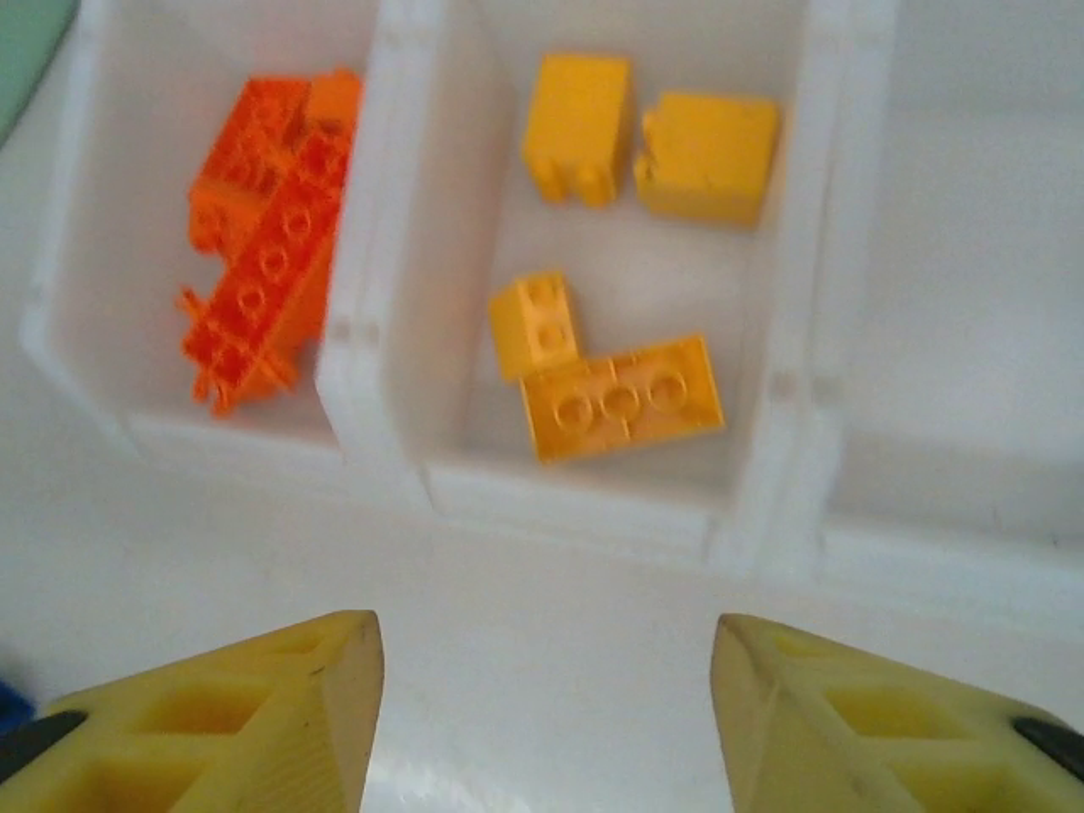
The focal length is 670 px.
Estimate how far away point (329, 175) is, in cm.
23.4
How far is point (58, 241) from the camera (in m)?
0.222
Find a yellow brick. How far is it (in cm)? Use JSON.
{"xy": [581, 122], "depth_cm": 22.1}
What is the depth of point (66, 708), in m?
0.065
